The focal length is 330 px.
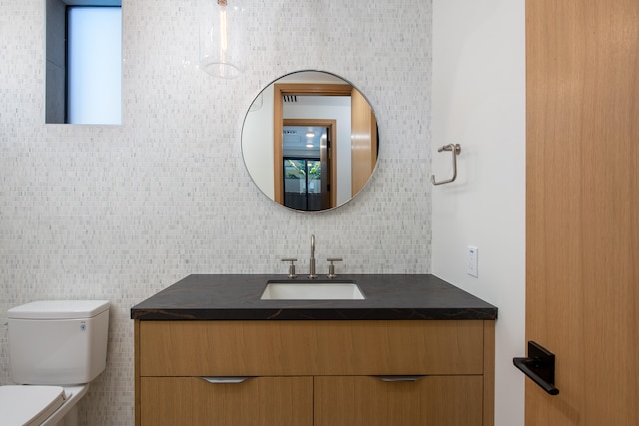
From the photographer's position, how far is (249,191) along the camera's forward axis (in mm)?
1697

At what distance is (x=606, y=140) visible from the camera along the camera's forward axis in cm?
54

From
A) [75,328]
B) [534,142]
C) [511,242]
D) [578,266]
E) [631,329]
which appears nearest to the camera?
[631,329]

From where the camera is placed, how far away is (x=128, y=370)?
5.47 feet

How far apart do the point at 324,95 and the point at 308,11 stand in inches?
17.1

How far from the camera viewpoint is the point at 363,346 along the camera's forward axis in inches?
43.3

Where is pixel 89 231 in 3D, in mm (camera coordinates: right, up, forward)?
(-1146, -94, 1656)

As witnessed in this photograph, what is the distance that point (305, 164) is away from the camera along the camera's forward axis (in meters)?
1.71

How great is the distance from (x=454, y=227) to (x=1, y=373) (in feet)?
7.56

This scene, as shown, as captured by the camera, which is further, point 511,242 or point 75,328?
point 75,328

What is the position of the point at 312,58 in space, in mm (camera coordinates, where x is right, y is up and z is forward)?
(-38, 792, 1701)

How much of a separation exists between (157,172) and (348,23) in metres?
1.23

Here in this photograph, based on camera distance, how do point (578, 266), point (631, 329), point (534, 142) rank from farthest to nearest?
point (534, 142)
point (578, 266)
point (631, 329)

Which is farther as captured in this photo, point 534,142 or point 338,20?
point 338,20

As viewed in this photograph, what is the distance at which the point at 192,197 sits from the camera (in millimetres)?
1678

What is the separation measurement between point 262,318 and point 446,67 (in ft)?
4.42

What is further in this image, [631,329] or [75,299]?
[75,299]

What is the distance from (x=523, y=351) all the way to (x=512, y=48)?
918 mm

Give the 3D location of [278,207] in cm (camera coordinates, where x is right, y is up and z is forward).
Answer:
(-21, 3, 171)

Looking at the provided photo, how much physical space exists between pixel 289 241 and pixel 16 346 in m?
1.29

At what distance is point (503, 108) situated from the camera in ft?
3.55

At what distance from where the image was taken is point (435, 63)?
1663 millimetres

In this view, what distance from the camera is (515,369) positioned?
3.30 feet
